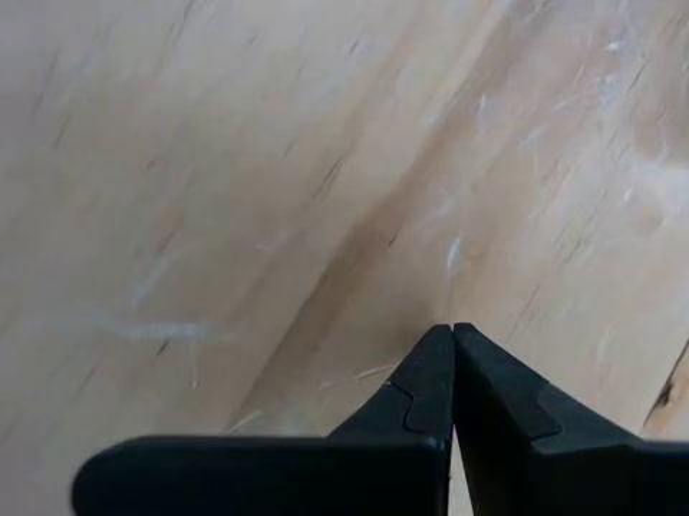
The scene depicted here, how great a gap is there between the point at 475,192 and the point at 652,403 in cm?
11.1

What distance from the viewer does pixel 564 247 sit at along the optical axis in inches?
4.82

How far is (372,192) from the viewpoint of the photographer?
99 millimetres

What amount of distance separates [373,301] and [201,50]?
0.06 meters

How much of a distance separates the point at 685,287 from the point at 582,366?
0.168ft

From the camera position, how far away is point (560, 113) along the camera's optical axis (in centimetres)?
11.4

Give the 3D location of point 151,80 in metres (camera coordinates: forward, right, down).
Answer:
(0.082, -0.032, -0.030)

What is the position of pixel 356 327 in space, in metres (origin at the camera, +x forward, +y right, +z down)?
(0.104, 0.003, 0.016)

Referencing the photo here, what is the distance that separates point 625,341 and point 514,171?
0.07 meters

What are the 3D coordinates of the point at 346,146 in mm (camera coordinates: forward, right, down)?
(95, 1, -23)

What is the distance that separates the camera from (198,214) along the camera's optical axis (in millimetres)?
88

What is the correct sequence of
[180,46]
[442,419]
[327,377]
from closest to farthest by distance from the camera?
[442,419] → [180,46] → [327,377]

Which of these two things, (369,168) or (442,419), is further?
(369,168)

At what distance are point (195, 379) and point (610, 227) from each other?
116mm

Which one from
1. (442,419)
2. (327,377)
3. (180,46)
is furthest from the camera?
(327,377)

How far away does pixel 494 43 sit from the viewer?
4.05 inches

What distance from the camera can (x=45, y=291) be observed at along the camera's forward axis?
0.08 m

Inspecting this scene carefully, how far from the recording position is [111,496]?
0.04 meters

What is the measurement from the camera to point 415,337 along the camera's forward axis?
110 millimetres

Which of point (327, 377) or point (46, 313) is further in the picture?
point (327, 377)

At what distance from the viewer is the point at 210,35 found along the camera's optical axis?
0.08 m

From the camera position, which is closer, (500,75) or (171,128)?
(171,128)

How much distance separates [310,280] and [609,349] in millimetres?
101
